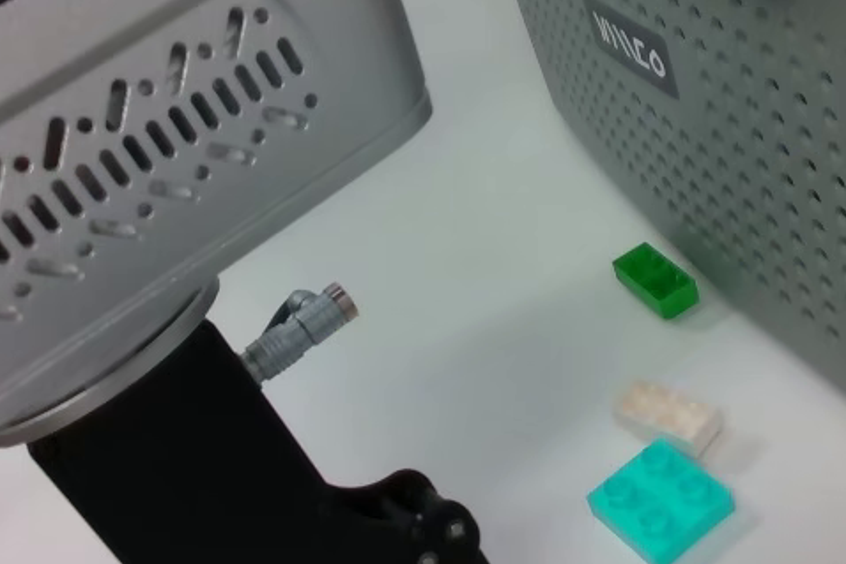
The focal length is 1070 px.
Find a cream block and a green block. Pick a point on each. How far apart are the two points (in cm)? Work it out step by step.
Cream block: at (671, 414), depth ≈ 34.7 cm
Green block: at (655, 282), depth ≈ 38.9 cm
Offset in the image plane ≈ 4.2 cm
Depth offset = 38.9 − 34.7 = 4.2 cm
Total distance = √(offset in the image plane² + depth offset²) = √(4.2² + 4.2²) = 5.9 cm
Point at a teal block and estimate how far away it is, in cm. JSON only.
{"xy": [659, 503], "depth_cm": 32.2}
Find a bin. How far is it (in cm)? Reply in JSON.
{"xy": [779, 138], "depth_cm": 27.6}
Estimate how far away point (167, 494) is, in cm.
20.3
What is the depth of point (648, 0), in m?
0.303
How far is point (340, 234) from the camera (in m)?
0.500
